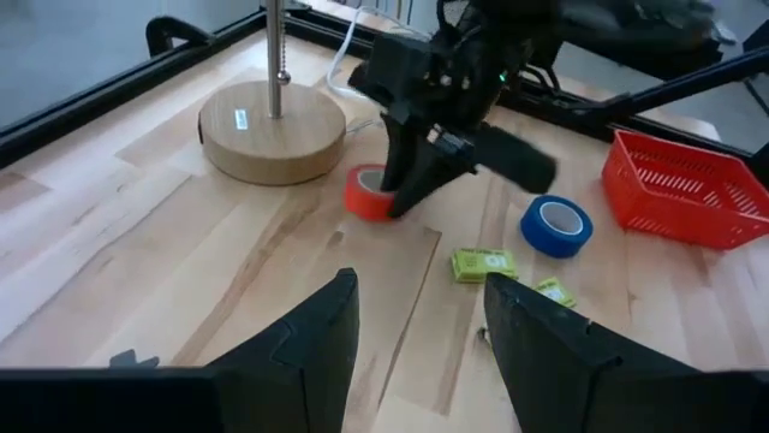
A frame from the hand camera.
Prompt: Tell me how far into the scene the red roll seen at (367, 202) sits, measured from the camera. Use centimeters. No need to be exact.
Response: 33cm.

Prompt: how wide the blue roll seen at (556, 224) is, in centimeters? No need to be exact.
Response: 6cm.

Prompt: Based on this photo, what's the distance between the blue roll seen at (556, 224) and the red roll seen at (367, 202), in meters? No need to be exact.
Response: 0.18m.

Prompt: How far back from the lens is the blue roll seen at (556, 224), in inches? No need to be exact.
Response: 15in.

